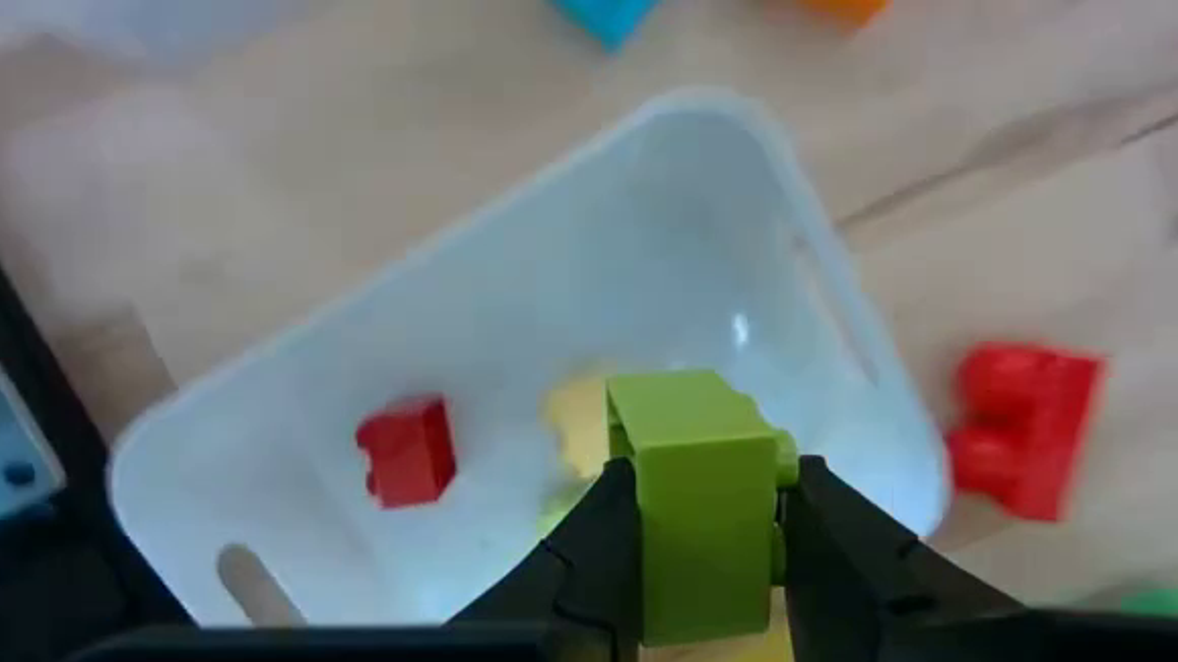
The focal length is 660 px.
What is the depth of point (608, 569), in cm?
7.0
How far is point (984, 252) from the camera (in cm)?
25.1
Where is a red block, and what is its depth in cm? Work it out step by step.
Location: (1028, 384)
Edge pixels: (993, 499), (1037, 347)
Span in pixels = √((1037 − 993)² + (499 − 347)²) = 158 px
Physical span ≈ 5.7 cm
Distance from the camera = focal length × physical span / span in pixels = 660 × 5.7 / 158 = 23.8 cm
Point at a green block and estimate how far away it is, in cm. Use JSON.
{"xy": [689, 429], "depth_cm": 9.6}
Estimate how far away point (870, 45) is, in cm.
23.6
